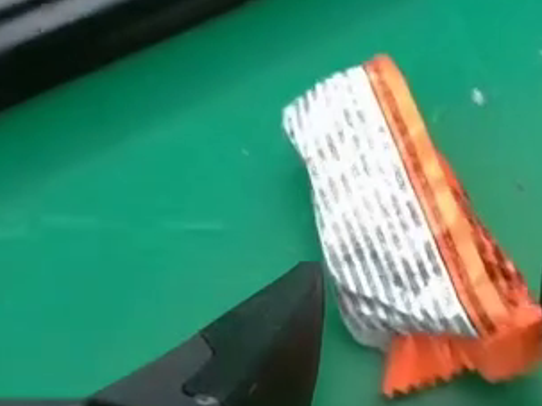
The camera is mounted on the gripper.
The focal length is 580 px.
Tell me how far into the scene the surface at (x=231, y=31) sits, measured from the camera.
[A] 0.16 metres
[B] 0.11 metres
[A] 0.16 metres
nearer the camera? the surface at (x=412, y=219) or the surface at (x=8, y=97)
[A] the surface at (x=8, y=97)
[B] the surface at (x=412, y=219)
[B] the surface at (x=412, y=219)
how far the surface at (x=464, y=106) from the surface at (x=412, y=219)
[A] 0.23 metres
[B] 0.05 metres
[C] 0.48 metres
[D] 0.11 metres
[B] 0.05 metres
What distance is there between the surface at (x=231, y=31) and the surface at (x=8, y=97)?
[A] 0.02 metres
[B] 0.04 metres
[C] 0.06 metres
[C] 0.06 metres
